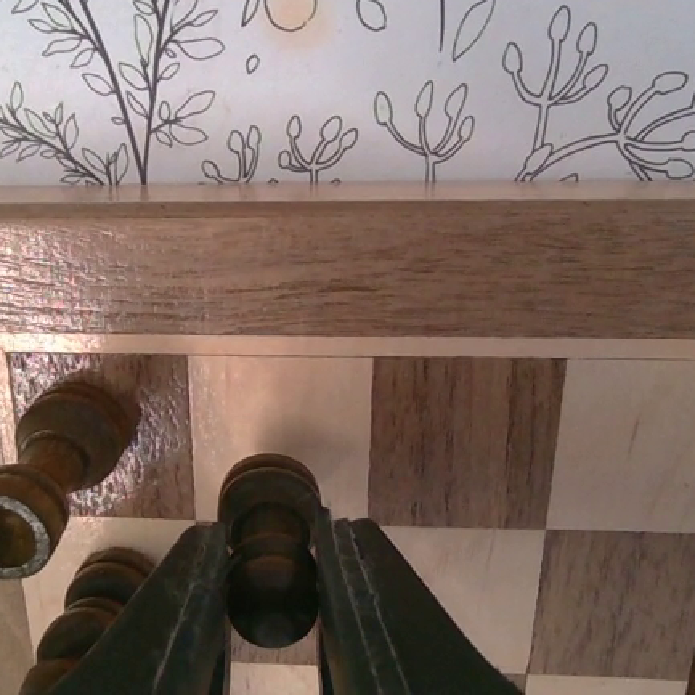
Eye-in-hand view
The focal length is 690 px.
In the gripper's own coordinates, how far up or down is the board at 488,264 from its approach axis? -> up 3.5 cm
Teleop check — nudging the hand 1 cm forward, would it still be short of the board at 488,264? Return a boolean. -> true
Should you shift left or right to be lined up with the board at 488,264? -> right
